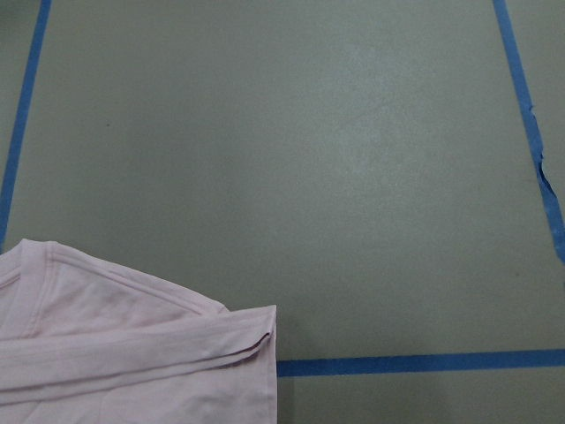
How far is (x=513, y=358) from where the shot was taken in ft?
0.83

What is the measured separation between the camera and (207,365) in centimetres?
25.9

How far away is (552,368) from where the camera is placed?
24.8 cm

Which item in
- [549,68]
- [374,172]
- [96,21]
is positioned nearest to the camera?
[374,172]

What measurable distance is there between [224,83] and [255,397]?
23.5cm

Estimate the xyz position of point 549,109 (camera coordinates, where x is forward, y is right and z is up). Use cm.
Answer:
(30.7, 20.1, 7.6)

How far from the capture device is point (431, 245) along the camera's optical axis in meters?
0.28

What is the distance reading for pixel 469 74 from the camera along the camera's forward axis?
0.32 m

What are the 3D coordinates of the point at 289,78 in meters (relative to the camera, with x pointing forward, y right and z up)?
(0.329, 0.004, 0.107)

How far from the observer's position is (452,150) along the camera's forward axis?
0.30 m

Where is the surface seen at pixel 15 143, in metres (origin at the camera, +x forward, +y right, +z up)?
(0.324, -0.214, 0.053)

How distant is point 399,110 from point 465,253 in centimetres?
11.8

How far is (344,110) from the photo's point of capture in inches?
12.47

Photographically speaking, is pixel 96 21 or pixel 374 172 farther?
pixel 96 21

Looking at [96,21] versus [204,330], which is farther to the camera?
[96,21]

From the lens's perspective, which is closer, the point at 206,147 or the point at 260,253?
the point at 260,253

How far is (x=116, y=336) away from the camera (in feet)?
0.88

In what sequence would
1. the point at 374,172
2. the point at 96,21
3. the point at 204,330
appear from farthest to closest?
the point at 96,21 > the point at 374,172 > the point at 204,330

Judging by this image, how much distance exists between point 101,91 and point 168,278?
0.559 feet

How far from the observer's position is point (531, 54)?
0.32m

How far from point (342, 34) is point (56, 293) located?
29.7 centimetres

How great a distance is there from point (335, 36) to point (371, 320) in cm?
23.0

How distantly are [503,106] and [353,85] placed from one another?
4.51 inches
